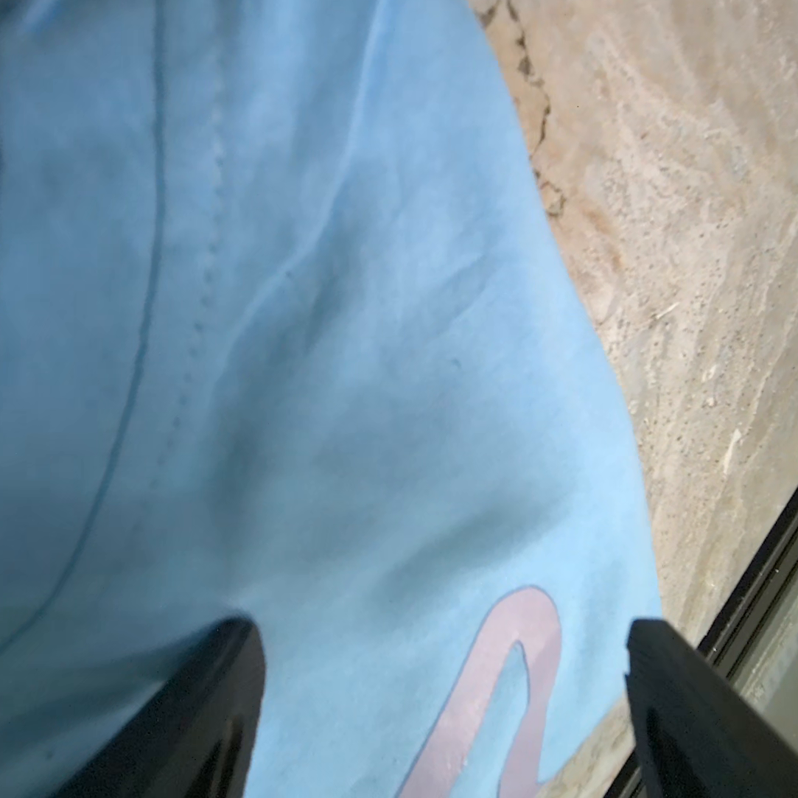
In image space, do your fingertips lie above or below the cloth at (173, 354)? below
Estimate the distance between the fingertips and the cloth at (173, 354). 6.9 cm
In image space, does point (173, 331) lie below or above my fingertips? above
